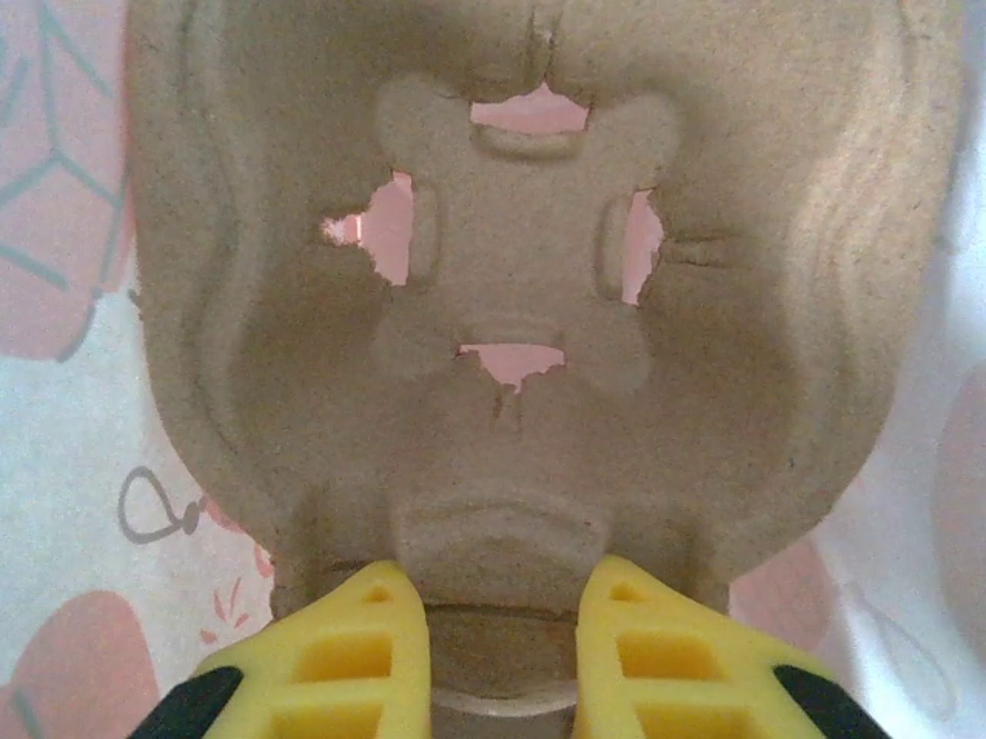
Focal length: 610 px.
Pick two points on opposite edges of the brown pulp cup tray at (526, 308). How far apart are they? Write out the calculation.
Physical span ≈ 10.2 cm
Edge pixels: (150, 369), (895, 369)
Apparent span = 895 − 150 = 745 px
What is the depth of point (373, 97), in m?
0.10
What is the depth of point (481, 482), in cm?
9.0
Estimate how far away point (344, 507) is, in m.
0.09
